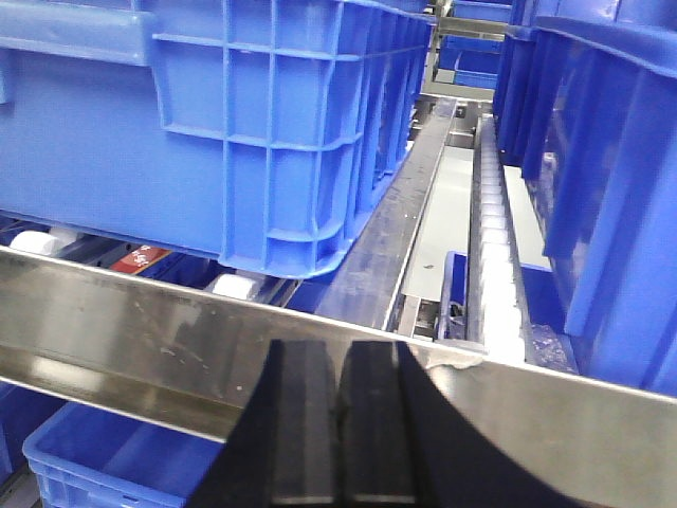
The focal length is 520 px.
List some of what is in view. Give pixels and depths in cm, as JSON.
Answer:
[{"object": "steel rail", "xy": [127, 327], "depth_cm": 27.9}, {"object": "ribbed blue crate", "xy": [244, 115], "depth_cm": 28.7}]

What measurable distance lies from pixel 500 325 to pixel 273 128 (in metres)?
0.171

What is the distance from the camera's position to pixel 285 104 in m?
0.280

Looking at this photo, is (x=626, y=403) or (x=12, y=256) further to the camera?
(x=12, y=256)

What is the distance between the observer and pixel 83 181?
0.333 metres

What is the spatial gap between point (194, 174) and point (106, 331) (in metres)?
0.101

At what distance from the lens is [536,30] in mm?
608

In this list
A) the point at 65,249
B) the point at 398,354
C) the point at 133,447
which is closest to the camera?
the point at 398,354

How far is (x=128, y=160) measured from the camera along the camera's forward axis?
31.8 centimetres

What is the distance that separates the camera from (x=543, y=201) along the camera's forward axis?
1.573 ft

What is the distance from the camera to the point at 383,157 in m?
0.486

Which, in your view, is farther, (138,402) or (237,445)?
(138,402)

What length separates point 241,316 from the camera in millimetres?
262

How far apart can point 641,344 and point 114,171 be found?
0.305 meters

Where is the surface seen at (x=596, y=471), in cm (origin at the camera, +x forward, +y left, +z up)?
(23.9, -11.7, -10.7)

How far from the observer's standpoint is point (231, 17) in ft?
0.859

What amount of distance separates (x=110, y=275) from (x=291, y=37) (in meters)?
0.154

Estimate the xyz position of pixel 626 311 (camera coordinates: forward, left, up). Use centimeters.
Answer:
(24.5, -13.4, -3.5)
